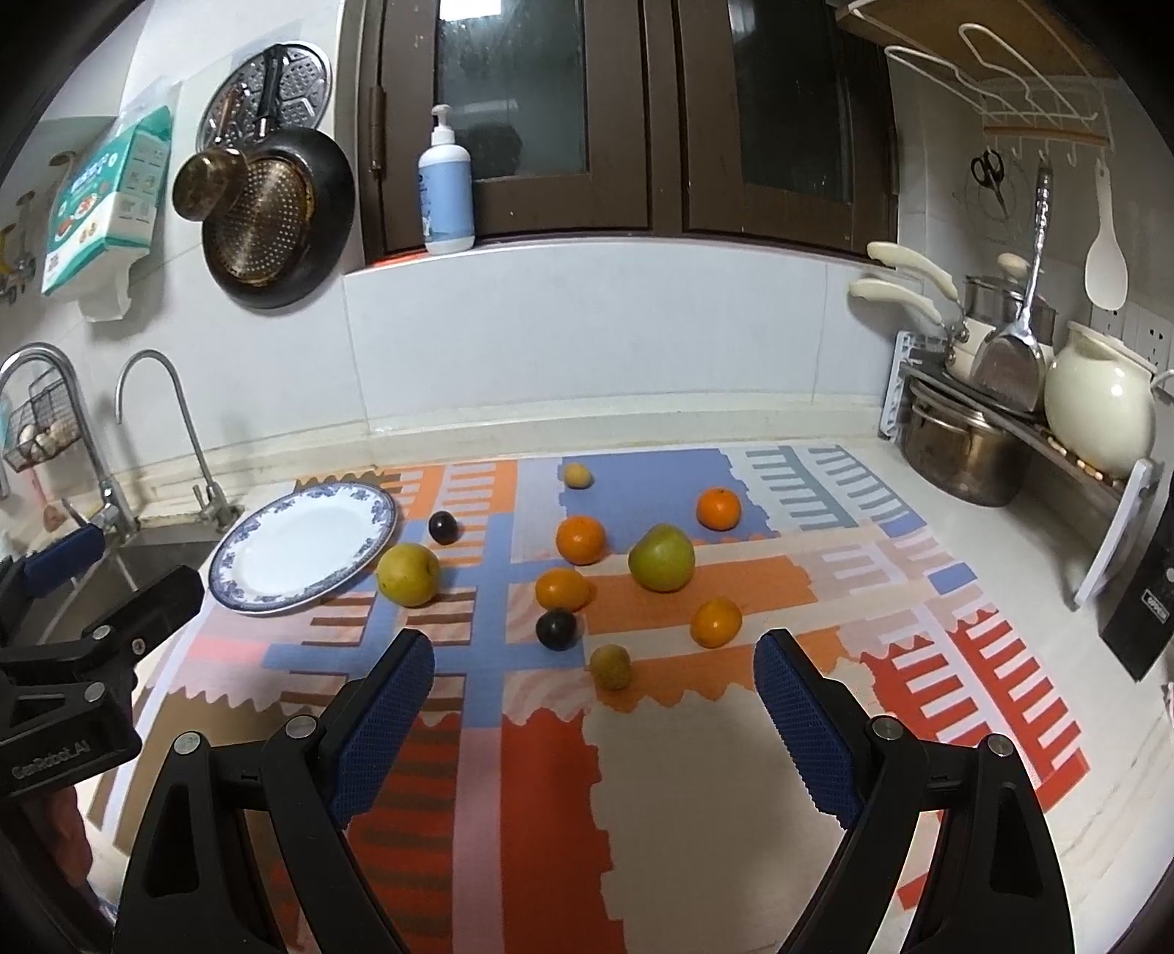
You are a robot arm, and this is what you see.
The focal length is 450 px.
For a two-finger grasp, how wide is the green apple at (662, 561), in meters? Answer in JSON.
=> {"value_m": 0.049}
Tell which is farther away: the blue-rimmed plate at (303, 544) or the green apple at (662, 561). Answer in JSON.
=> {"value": "blue-rimmed plate"}
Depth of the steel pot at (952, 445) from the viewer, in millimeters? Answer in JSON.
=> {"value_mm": 424}
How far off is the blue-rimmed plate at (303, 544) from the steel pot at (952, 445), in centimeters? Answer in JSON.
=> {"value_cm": 74.5}
